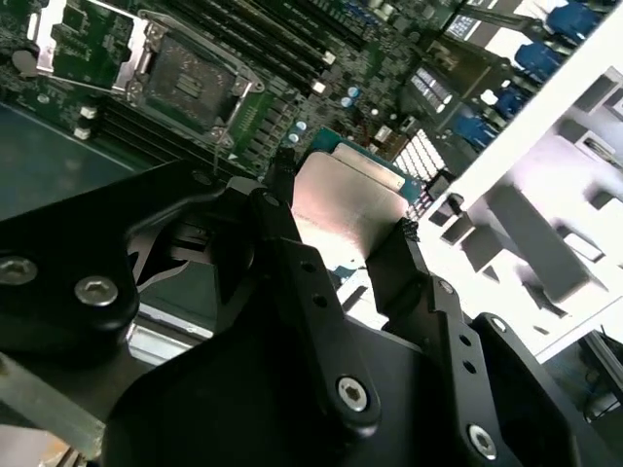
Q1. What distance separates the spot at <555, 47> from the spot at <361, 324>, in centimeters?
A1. approximately 17.7cm

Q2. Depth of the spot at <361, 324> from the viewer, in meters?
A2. approximately 0.089m

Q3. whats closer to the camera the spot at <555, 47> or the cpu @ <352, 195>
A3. the cpu @ <352, 195>

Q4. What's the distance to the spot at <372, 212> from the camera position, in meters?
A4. approximately 0.146m

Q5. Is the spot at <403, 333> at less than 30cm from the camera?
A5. yes

